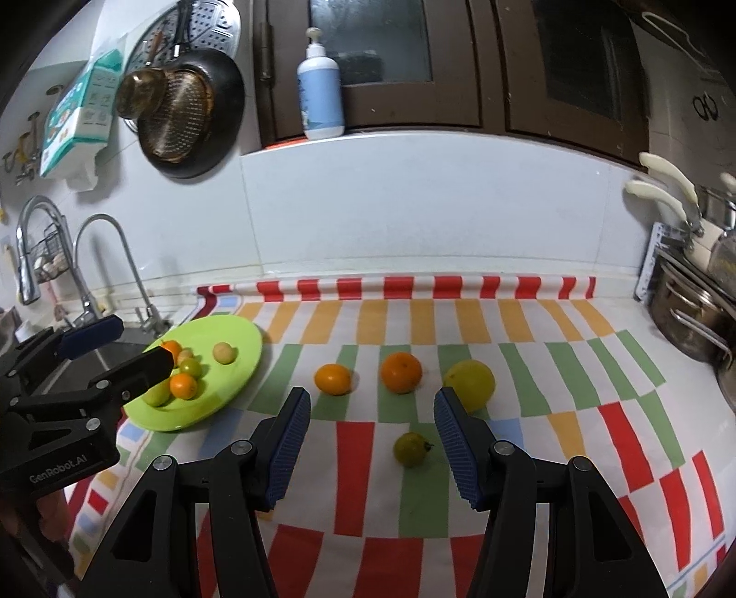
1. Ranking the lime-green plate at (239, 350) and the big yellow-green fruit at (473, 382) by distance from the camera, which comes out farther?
The lime-green plate is the more distant one.
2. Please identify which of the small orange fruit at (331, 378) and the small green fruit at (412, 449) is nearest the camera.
That would be the small green fruit.
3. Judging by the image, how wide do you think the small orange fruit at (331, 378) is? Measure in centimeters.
Looks like 4.1 cm.
